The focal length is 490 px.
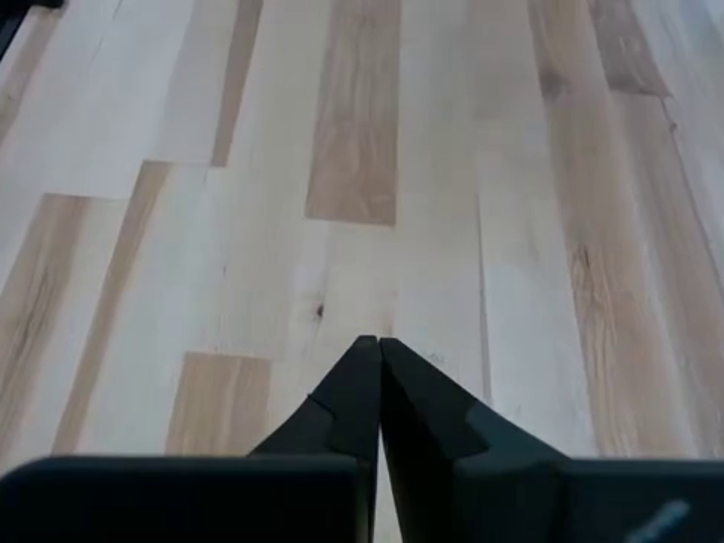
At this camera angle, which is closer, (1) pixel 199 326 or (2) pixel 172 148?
(1) pixel 199 326

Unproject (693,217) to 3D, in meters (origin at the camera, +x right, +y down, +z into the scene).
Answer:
(0.179, -0.029, 0.278)

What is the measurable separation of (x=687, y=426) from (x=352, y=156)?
20.3 centimetres

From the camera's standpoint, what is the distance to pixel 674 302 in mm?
251

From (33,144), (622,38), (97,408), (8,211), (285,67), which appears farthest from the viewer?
(622,38)

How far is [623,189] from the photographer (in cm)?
28.2

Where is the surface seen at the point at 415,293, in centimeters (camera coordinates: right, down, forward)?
(2.5, 1.0, 23.7)

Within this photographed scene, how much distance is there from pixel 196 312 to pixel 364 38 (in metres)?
0.212

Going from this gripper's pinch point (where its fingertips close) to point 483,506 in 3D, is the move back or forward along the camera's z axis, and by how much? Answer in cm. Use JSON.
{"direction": "back", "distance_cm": 5.8}

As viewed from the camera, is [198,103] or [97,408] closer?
[97,408]

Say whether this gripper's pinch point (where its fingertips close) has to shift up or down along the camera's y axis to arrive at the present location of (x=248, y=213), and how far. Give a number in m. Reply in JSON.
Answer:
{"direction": "up", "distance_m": 0.048}

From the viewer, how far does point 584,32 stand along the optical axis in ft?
1.132

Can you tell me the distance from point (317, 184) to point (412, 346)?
0.324 feet

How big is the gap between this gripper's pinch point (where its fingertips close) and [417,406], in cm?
3.7

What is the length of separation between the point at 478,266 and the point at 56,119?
0.240 metres

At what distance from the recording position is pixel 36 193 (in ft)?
0.774

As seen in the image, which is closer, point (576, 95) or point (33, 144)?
point (33, 144)

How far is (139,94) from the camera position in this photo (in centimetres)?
27.4

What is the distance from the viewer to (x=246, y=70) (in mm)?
294

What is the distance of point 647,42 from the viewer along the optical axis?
34.6 centimetres

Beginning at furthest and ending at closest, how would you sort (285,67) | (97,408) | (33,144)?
(285,67)
(33,144)
(97,408)

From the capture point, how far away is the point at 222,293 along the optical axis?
0.735ft

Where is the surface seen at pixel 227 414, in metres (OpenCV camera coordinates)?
(-0.056, 0.059, 0.200)

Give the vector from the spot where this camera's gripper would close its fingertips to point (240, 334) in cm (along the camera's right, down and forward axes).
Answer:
(-5.8, 0.9, 10.7)

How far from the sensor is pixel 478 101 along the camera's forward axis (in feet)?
0.994

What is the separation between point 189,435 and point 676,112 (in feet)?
1.098

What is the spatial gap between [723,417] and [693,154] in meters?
0.157
